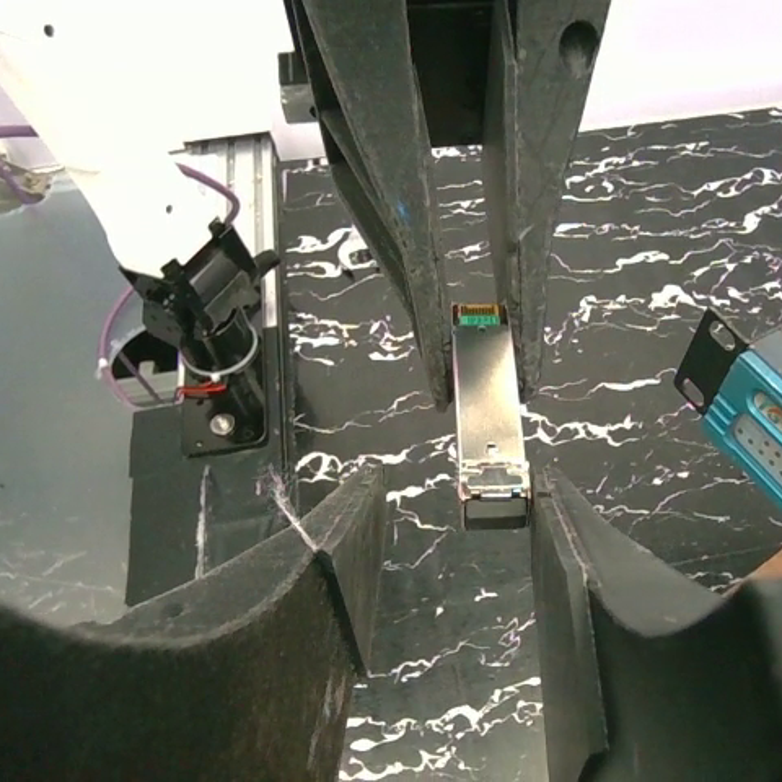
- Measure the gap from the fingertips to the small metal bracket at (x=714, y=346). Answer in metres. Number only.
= 0.131
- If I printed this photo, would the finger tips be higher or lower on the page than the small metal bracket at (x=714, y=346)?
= lower
